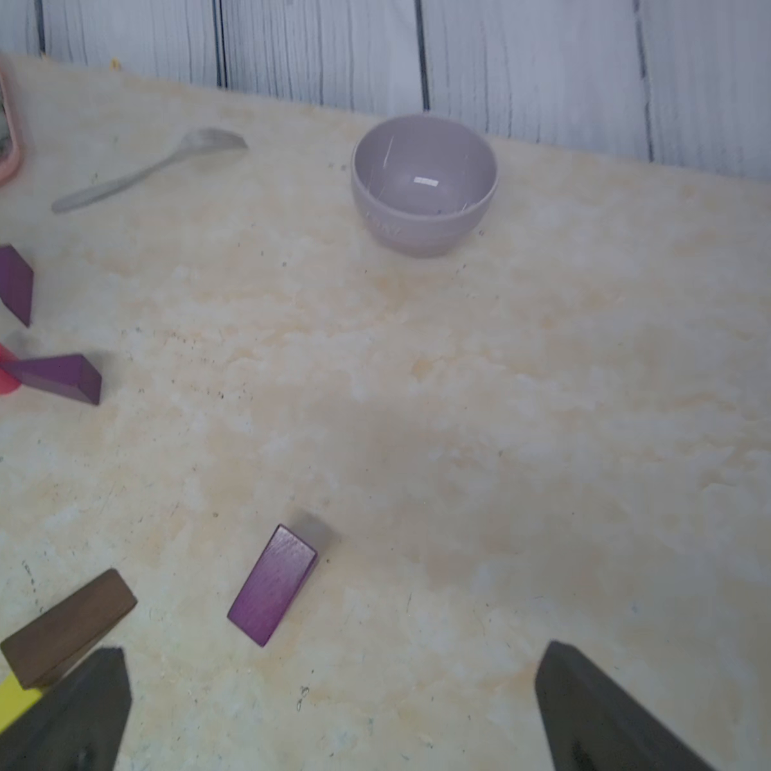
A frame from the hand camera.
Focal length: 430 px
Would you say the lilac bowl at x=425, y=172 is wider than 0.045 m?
Yes.

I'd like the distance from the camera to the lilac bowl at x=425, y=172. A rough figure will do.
14 in.

